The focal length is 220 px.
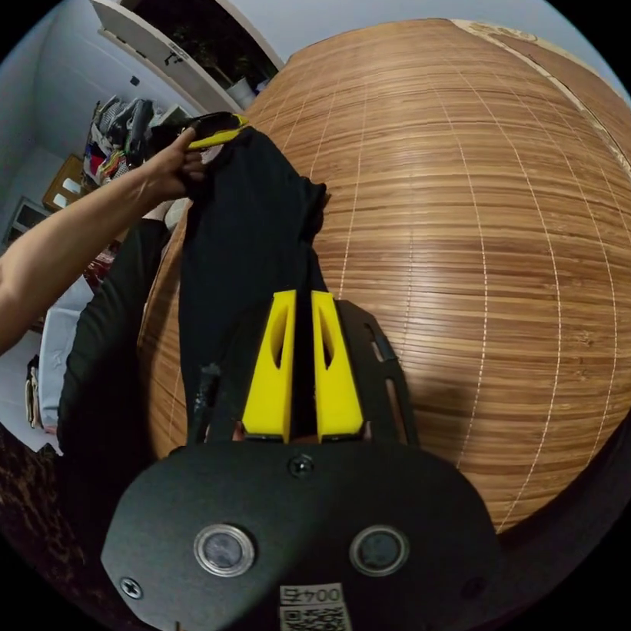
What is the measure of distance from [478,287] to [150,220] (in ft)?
4.093

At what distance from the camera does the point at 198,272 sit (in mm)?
451

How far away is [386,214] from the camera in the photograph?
29.7 cm

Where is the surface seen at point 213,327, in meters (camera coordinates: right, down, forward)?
(-0.199, 0.025, 0.392)

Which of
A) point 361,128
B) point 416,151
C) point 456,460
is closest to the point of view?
point 456,460

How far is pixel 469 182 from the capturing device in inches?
9.46

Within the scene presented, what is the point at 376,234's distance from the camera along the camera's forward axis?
0.299 metres

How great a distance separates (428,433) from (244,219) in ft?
1.626

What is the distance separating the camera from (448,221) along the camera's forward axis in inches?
9.83

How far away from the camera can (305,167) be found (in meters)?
0.410

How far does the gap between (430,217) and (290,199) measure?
0.844 feet

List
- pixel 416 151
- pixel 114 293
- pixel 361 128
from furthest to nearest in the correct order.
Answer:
pixel 114 293, pixel 361 128, pixel 416 151

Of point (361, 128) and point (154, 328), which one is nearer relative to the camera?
point (361, 128)

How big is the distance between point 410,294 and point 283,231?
24.5 centimetres

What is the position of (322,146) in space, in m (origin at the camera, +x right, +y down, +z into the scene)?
(0.020, -0.387, 0.404)

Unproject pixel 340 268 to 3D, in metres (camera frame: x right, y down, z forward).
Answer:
(0.038, -0.070, 0.316)

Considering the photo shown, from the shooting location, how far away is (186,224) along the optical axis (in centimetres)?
59.1

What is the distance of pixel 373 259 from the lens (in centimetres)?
29.3

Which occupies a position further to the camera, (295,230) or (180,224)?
(180,224)

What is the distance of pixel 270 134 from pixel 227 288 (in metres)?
0.548

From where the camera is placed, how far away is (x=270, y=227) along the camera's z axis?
0.387m

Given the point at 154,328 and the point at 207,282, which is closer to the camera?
the point at 207,282

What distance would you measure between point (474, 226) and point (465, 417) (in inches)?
9.51
